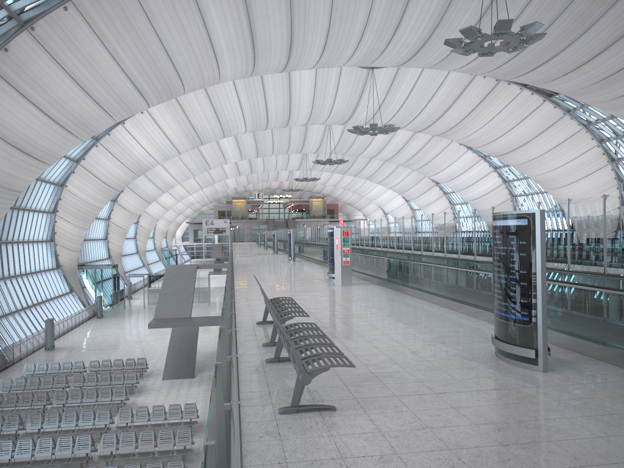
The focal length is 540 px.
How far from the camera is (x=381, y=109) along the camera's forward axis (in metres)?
46.8

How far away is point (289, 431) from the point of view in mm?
4540

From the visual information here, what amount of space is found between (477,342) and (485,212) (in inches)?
233

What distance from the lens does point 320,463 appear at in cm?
389

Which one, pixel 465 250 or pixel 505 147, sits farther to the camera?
pixel 505 147

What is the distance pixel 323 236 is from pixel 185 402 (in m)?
17.3

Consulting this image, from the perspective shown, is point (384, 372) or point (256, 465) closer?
point (256, 465)

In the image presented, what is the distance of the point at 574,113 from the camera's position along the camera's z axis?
4490cm

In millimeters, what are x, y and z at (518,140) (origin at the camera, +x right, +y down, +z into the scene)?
(18570, -8421, 48650)

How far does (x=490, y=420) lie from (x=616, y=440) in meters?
0.96

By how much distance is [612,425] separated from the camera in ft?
14.9

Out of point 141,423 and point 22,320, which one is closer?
point 141,423

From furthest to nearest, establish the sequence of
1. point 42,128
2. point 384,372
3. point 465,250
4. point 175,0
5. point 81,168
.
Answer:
1. point 81,168
2. point 42,128
3. point 175,0
4. point 465,250
5. point 384,372

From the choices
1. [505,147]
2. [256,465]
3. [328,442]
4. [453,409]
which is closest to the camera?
[256,465]

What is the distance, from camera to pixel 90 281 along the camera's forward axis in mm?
49338

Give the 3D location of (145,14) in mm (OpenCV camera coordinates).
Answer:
(-7209, -9476, 23376)

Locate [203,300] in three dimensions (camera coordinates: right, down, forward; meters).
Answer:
(-10.16, 6.27, 50.77)

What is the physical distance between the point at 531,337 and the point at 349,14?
77.1 feet

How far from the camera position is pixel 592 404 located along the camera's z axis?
16.6ft

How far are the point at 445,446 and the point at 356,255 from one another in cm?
1617

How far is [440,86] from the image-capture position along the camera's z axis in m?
43.8

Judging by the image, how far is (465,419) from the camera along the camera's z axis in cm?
474

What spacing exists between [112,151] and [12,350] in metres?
18.1
